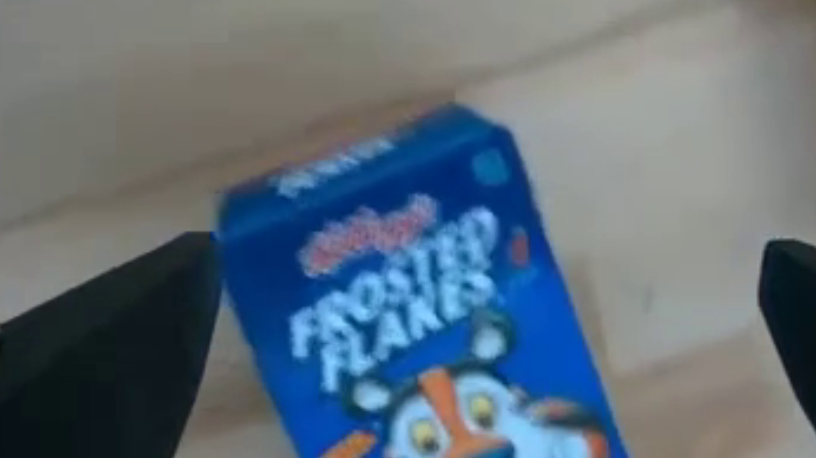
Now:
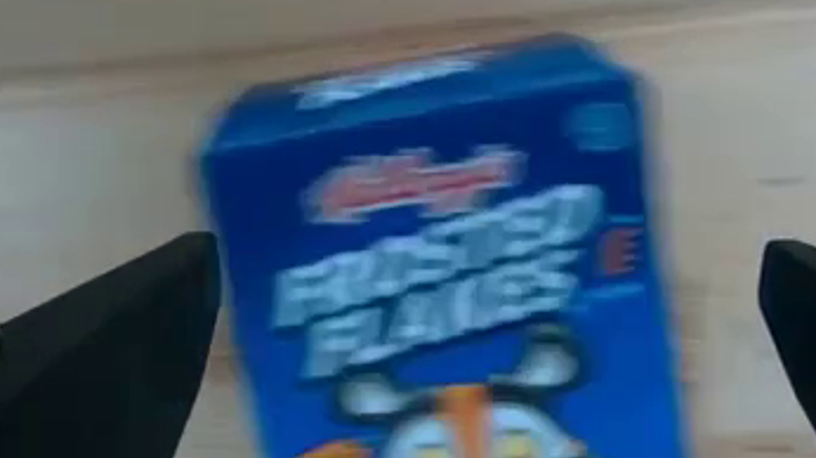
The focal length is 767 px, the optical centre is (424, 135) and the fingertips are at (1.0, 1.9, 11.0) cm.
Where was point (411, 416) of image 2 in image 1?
[402, 401]
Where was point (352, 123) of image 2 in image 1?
[320, 201]
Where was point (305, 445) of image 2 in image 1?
[329, 442]
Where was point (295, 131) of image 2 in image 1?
[280, 213]
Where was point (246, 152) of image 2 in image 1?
[250, 236]
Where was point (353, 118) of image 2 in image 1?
[320, 197]
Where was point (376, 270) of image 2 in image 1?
[356, 302]
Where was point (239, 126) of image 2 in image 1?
[235, 218]
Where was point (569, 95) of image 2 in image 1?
[468, 150]
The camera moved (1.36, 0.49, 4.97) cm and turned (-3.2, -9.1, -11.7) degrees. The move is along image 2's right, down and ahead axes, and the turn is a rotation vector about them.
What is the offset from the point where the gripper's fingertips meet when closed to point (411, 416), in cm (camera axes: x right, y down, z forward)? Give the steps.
In image 1: (402, 401)
Lens distortion: small
With the camera's turn undone = (402, 401) rotated by (3.2, 9.1, 11.7) degrees = (474, 357)
Shift in x = 474 − 411 = 63 px
Pixels from centre = 474 − 424 = 50 px
Depth = (focal length × move right − pixels from centre × move ahead) ÷ shift = (767 × 1.36 − 50 × 4.97) ÷ 63 = (1043.12 − 248.5) ÷ 63 = 794.62 ÷ 63 = 12.6 cm
Right of the camera = (x − centre x) × depth ÷ focal length = (411 − 424) × 12.6 ÷ 767 = -0.2 cm
Down from the camera = (y − centre y) × depth ÷ focal length = (416 − 135) × 12.6 ÷ 767 = 4.6 cm
Offset = (right, down, depth) − fingertips = (-0.2, 4.6, 12.6) − (1.0, 1.9, 11.0) = (-1.2, 2.7, 1.6) cm
Is that point where the fingertips would close? no
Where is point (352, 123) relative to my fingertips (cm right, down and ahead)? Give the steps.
In image 1: (320, 201)
Lens distortion: small
With the camera's turn undone = (320, 201) rotated by (3.2, 9.1, 11.7) degrees = (435, 148)
Shift in x = 435 − 352 = 83 px
Pixels from centre = 435 − 424 = 11 px
Depth = (focal length × move right − pixels from centre × move ahead) ÷ shift = (767 × 1.36 − 11 × 4.97) ÷ 83 = (1043.12 − 54.67) ÷ 83 = 988.45 ÷ 83 = 11.9 cm
Right of the camera = (x − centre x) × depth ÷ focal length = (352 − 424) × 11.9 ÷ 767 = -1.1 cm
Down from the camera = (y − centre y) × depth ÷ focal length = (123 − 135) × 11.9 ÷ 767 = -0.2 cm
Offset = (right, down, depth) − fingertips = (-1.1, -0.2, 11.9) − (1.0, 1.9, 11.0) = (-2.1, -2.1, 0.9) cm
Is that point where the fingertips would close? no
